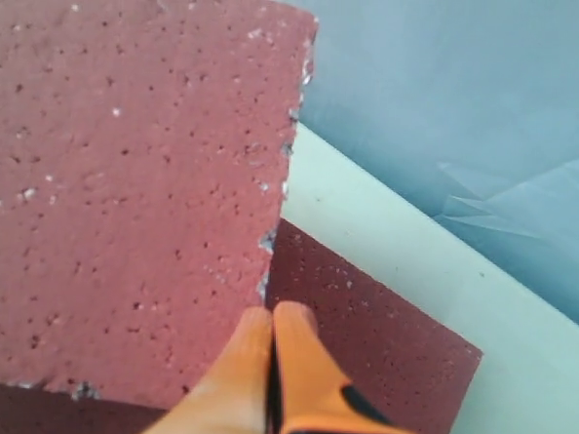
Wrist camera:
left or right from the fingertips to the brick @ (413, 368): right
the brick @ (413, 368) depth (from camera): 10.2in
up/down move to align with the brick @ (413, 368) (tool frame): 3.7in down
